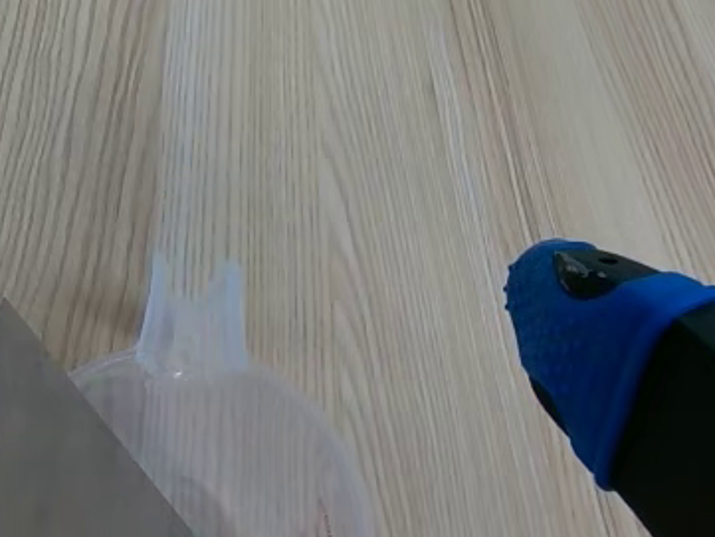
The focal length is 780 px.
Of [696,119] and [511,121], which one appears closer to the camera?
[511,121]

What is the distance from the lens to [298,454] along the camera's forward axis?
0.705ft

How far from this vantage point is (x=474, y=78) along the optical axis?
423 mm

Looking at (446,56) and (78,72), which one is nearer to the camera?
(78,72)

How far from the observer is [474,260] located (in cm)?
36.0

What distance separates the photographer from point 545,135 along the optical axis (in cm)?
41.6

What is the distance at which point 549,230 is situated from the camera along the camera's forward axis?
0.382 m

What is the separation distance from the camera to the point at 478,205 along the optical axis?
37.7 cm

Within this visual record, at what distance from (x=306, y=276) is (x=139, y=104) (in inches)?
4.44

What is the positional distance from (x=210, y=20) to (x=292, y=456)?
9.97 inches

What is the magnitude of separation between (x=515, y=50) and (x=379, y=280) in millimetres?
184

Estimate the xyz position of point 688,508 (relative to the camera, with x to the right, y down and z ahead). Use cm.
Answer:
(3.5, 2.5, 8.7)

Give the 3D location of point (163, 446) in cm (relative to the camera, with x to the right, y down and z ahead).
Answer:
(-6.9, 6.4, 27.3)

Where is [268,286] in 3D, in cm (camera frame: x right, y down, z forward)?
(-3.7, 0.7, 32.1)

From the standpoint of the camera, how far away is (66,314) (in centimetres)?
28.7

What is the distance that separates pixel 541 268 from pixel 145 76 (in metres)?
0.297

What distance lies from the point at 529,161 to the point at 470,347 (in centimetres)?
11.7

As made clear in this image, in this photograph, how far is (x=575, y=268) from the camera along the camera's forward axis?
9.8cm

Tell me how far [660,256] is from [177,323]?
0.872ft

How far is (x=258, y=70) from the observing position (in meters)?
0.380

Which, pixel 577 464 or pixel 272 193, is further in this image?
pixel 272 193

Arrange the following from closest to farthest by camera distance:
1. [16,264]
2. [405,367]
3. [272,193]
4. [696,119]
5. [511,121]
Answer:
[16,264], [405,367], [272,193], [511,121], [696,119]

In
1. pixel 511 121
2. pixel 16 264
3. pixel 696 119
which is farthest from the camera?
pixel 696 119
